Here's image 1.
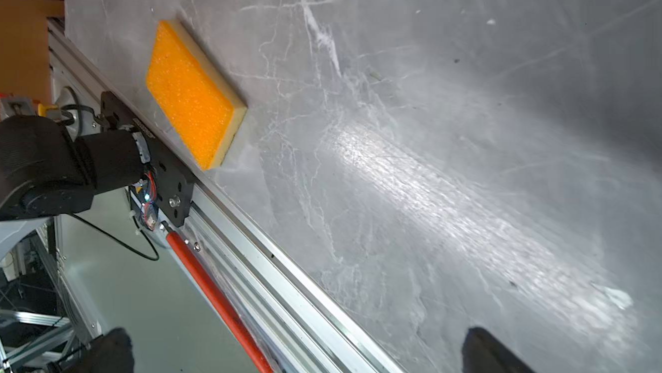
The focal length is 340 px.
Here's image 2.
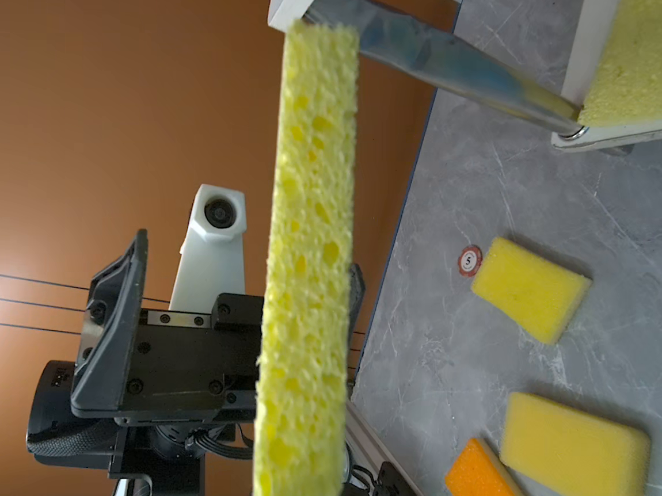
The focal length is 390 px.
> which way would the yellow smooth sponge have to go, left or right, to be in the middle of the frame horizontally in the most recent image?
left
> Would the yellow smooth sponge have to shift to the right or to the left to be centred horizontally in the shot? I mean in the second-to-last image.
right
